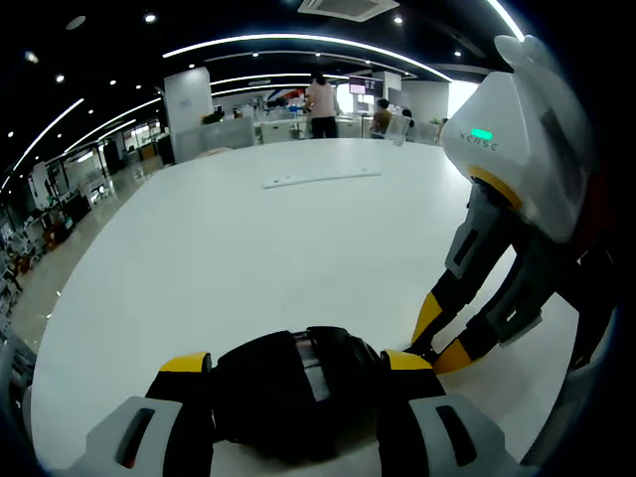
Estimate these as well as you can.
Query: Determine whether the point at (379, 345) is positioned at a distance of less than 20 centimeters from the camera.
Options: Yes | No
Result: Yes
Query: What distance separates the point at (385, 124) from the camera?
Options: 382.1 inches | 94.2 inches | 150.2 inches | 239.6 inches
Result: 94.2 inches
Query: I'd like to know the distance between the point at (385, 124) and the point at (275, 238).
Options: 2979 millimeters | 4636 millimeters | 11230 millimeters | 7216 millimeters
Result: 2979 millimeters
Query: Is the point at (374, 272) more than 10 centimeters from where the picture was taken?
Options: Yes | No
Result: Yes
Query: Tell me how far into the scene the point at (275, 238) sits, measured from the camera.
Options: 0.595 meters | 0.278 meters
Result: 0.278 meters
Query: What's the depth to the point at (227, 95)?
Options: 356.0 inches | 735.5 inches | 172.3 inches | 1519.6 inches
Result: 172.3 inches
